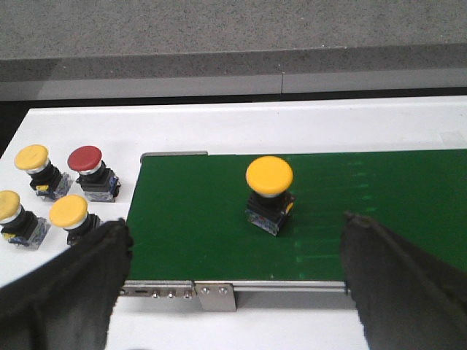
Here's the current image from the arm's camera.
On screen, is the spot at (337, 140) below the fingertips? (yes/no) No.
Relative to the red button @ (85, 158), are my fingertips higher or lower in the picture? The fingertips are lower in the picture.
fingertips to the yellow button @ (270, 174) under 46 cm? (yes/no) yes
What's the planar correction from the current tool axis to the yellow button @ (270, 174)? Move 3.4 cm to the right and 4.8 cm down.
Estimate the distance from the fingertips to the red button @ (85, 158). That's about 34.1 cm.
